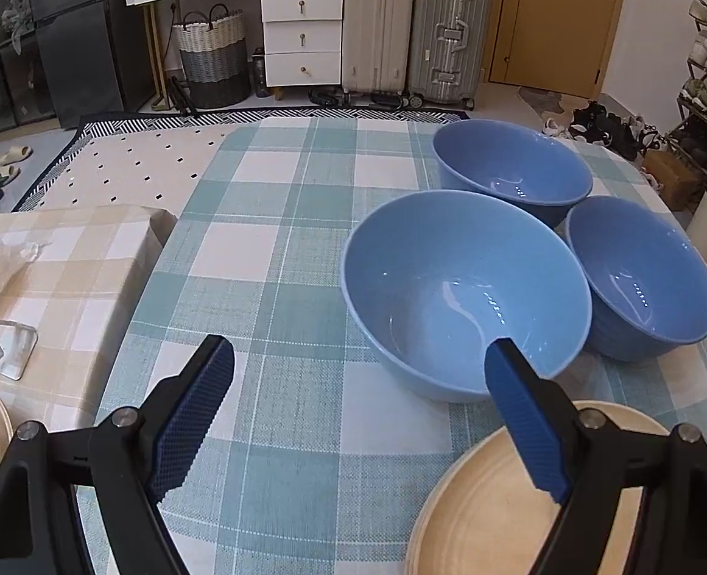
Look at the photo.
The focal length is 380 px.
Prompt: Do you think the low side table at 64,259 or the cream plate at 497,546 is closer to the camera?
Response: The cream plate.

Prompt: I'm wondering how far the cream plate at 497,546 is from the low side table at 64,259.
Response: 763 mm.

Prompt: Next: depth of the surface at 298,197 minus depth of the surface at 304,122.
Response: -155 mm.

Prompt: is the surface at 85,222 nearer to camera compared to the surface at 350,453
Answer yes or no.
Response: No.

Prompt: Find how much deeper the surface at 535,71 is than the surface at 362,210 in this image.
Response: 1829 mm.

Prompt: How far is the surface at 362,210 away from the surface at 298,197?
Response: 92 mm.

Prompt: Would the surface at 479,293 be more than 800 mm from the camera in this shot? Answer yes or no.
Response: No.

